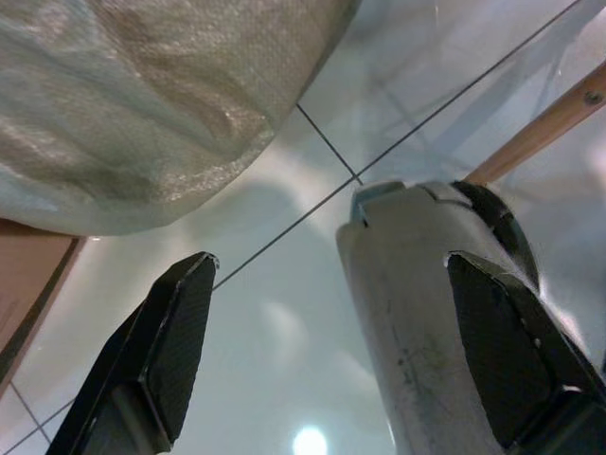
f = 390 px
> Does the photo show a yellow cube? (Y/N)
N
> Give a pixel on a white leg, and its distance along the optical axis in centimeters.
I don't see any white leg in this image.
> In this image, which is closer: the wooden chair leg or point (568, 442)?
point (568, 442)
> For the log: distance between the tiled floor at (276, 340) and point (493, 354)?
roughly 40.2 centimeters
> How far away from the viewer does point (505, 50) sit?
roughly 44.1 centimeters
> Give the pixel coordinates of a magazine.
There isn't a magazine in this view.
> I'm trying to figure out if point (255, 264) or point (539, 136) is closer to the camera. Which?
point (539, 136)
